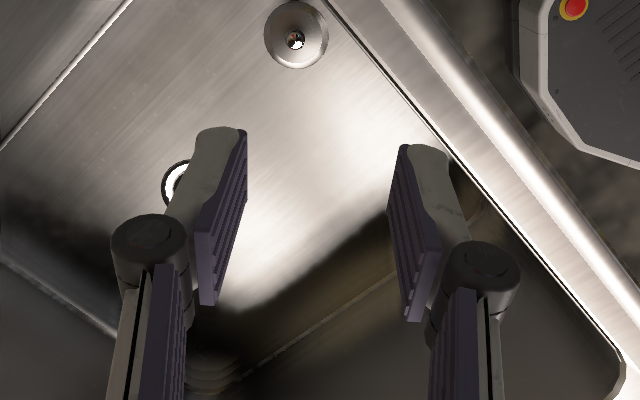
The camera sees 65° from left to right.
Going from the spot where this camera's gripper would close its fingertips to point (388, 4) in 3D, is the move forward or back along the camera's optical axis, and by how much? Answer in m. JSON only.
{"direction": "forward", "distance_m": 0.109}

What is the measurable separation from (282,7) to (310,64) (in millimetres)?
63

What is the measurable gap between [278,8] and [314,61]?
6.4 centimetres

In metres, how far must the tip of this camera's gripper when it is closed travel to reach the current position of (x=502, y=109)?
0.172

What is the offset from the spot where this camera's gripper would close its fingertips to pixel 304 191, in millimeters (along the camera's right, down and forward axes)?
(-19, -10, 478)

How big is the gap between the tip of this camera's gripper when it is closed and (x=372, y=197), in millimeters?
486

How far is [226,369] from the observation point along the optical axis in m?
0.761

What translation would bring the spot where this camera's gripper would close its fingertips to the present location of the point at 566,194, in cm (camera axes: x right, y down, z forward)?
(14.4, -0.3, 15.8)

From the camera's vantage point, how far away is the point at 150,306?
88 millimetres

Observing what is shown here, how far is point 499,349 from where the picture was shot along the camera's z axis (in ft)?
0.314

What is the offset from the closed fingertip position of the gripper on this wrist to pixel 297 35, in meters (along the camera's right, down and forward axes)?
(-0.022, -0.163, 0.364)

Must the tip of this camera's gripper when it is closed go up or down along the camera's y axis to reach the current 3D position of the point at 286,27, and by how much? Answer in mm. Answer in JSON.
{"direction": "up", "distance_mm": 176}

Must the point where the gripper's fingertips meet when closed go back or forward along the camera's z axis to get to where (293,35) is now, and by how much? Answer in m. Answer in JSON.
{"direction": "forward", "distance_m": 0.364}

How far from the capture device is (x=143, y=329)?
0.084m

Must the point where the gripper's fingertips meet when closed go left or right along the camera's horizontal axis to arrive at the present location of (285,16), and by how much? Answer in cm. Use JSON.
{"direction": "left", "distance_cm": 3.5}

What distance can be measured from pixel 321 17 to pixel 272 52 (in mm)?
62

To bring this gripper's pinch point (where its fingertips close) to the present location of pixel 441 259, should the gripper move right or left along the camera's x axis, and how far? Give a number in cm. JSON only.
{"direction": "right", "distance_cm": 2.8}

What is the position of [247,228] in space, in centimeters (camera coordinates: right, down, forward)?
(-9.2, 3.6, 64.1)

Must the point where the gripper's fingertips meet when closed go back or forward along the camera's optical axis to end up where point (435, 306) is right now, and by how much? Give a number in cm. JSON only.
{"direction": "back", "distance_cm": 2.6}

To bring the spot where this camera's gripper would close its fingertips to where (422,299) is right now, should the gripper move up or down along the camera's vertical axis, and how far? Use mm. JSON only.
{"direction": "down", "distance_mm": 23}
